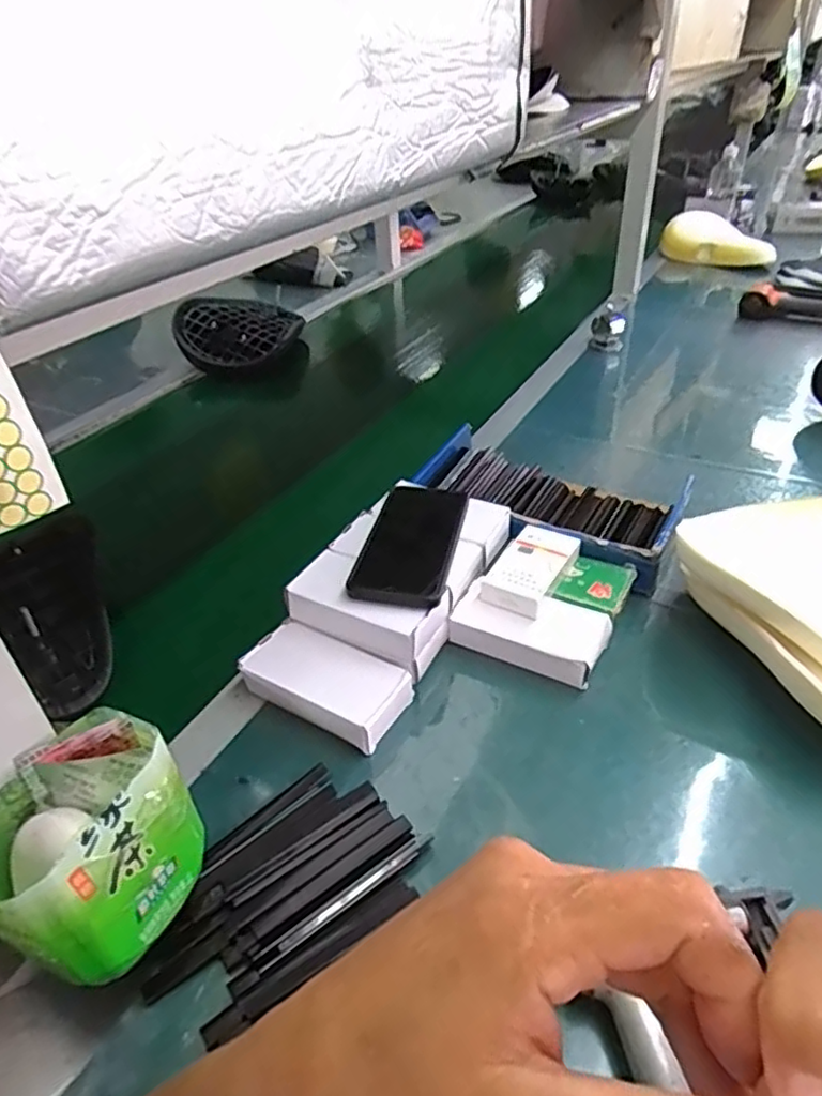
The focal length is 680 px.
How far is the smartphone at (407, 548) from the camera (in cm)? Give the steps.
Edges: (422, 487), (390, 605)
True span parallel to the image plane ≈ 10.8 cm
Span in the image = √((422 - 390)² + (605 - 487)²) = 122 px
Depth = focal length · true span / span in the image = 680 · 10.8 / 122 = 60.2 cm
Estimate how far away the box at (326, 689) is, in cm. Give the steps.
Edges: (257, 644), (397, 719)
True span parallel to the image plane ≈ 12.6 cm
Span in the image = √((397 - 257)² + (719 - 644)²) = 159 px
Depth = focal length · true span / span in the image = 680 · 12.6 / 159 = 53.9 cm
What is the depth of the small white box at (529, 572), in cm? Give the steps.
Edges: (555, 531), (501, 609)
True span parallel to the image plane ≈ 8.4 cm
Span in the image = √((555 - 501)² + (609 - 531)²) = 95 px
Depth = focal length · true span / span in the image = 680 · 8.4 / 95 = 60.1 cm
